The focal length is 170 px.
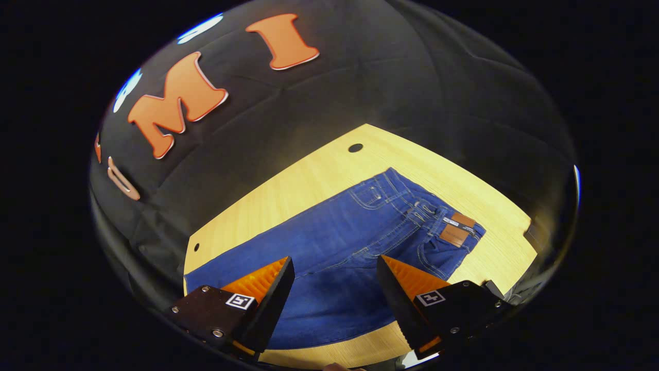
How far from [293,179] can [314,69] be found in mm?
449

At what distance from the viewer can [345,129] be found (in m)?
0.639

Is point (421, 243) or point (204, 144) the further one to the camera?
point (204, 144)

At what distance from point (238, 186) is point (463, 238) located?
73.2 cm

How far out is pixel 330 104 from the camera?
1.727 feet

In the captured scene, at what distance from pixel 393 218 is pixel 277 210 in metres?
0.348

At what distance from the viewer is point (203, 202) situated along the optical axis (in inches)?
22.45

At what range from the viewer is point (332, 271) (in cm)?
27.3

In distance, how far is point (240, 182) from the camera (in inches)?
23.57

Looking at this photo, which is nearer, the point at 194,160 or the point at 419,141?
the point at 194,160

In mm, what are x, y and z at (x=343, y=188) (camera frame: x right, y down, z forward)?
(33, -3, 445)

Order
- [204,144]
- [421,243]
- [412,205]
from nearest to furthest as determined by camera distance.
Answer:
[421,243], [412,205], [204,144]

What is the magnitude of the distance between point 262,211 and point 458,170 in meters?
0.609

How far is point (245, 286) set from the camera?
8.1 centimetres

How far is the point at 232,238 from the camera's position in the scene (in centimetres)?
48.6

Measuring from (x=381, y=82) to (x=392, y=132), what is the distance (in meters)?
0.275

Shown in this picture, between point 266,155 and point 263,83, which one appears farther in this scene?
point 266,155

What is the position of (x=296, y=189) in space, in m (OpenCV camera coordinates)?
(-0.112, 0.000, 0.530)

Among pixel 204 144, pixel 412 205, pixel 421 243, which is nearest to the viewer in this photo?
pixel 421 243

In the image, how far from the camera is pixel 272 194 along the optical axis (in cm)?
57.5

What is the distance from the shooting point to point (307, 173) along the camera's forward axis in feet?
1.892

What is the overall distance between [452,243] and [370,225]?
169mm

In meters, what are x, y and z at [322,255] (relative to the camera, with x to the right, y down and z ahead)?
(-0.017, 0.152, 0.312)
